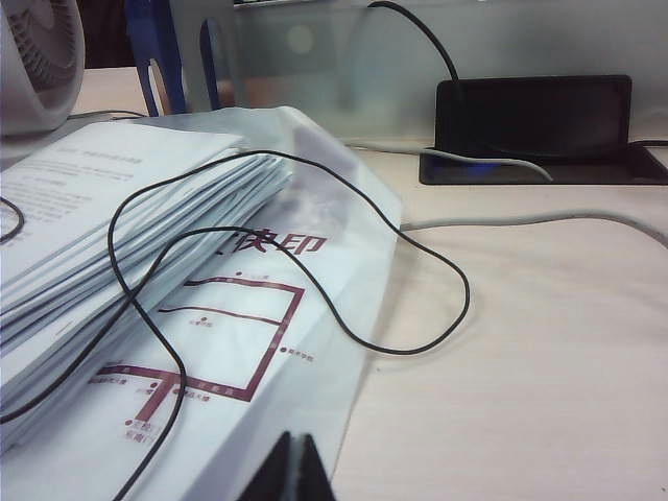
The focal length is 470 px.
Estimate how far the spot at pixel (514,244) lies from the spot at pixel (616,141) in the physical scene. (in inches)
approx. 10.6 inches

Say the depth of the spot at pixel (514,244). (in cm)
approx. 41.2 centimetres

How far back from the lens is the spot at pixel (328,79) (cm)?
approx. 62.9 centimetres

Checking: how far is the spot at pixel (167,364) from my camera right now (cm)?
approx. 27.4 centimetres

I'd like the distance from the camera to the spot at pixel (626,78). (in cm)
approx. 55.8 centimetres

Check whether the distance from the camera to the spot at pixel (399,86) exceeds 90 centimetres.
no

